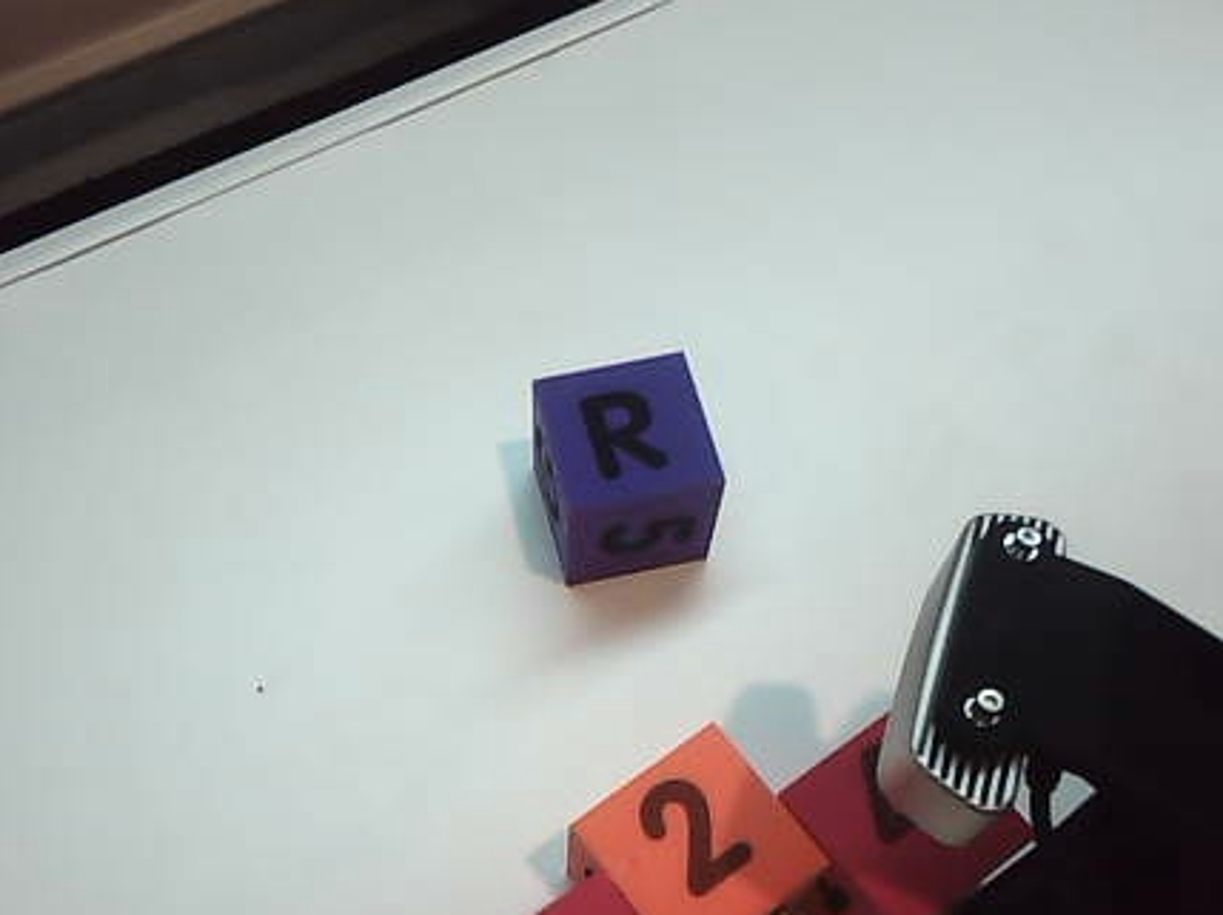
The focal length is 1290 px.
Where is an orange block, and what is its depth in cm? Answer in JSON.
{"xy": [697, 842], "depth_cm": 34.9}
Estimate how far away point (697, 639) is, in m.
0.43
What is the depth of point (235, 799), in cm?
40.4
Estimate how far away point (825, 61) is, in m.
0.54
